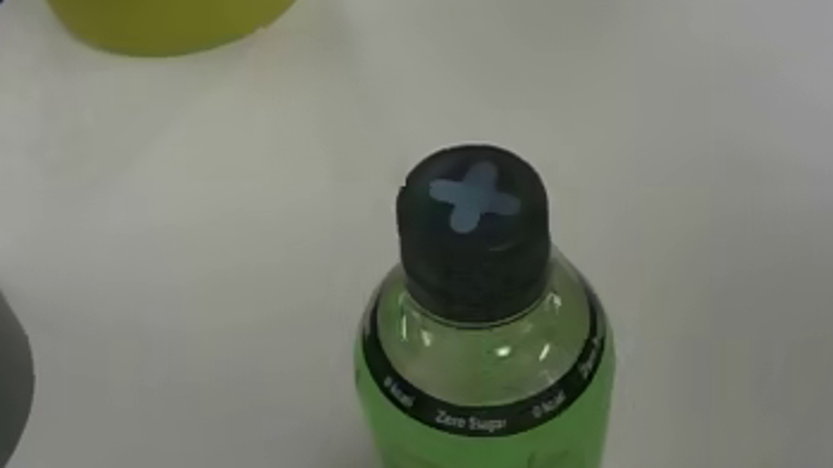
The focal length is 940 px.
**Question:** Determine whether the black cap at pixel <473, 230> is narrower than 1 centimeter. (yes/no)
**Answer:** no

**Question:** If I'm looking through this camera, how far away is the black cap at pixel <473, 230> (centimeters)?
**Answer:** 17.8

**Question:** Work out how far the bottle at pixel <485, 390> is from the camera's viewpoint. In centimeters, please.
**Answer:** 20.3

